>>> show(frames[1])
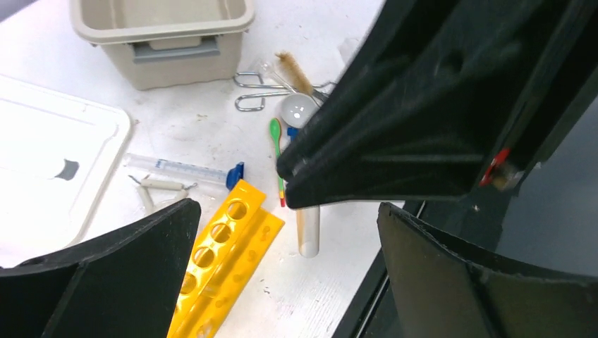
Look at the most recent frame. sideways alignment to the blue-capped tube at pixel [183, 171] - 166 mm to the left
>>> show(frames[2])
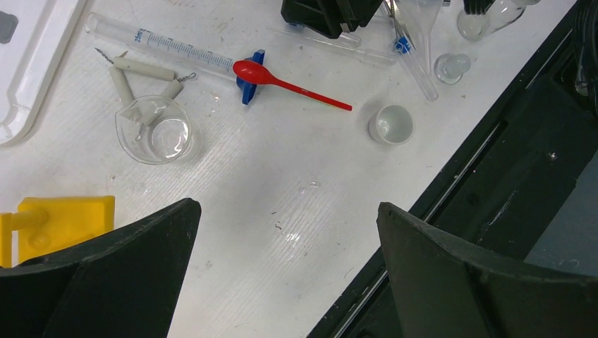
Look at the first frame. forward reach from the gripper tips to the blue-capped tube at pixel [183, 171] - 204 mm
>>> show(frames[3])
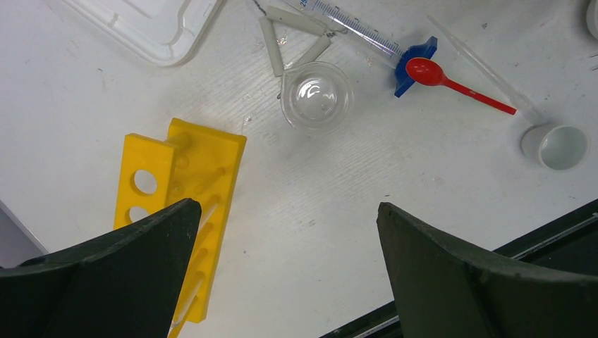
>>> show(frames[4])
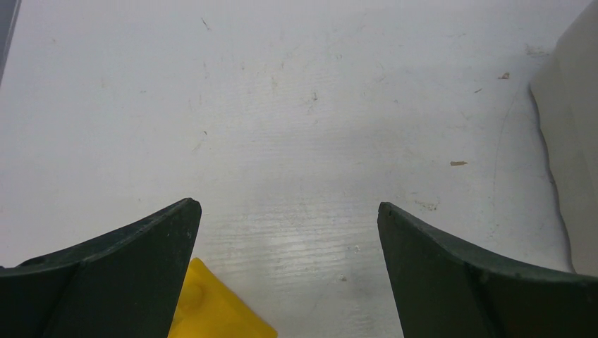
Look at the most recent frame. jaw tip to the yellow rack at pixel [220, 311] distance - 98 mm
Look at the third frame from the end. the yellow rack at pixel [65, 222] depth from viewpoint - 284 mm
